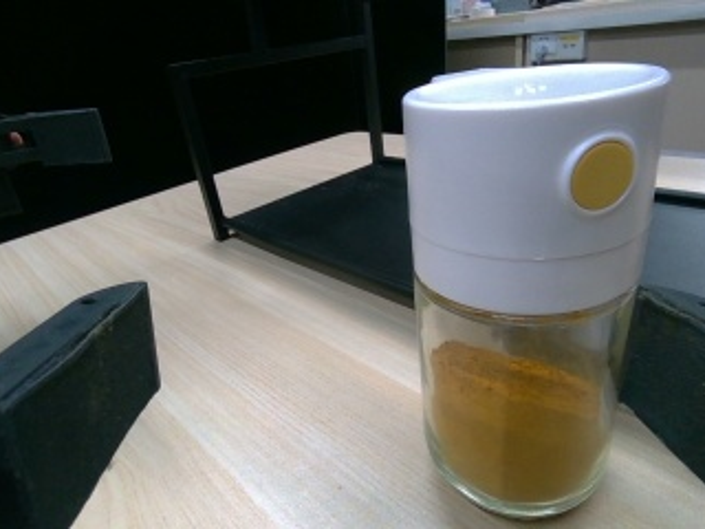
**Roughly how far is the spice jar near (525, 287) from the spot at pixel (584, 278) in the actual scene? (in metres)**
Somewhere around 0.013 metres.

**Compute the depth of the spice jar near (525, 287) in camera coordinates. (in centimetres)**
10.6 centimetres.

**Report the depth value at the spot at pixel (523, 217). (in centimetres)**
The depth is 9.8 centimetres.

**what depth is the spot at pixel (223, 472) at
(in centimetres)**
Somewhere near 17.3 centimetres.

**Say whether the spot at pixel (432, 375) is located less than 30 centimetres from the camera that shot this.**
Yes

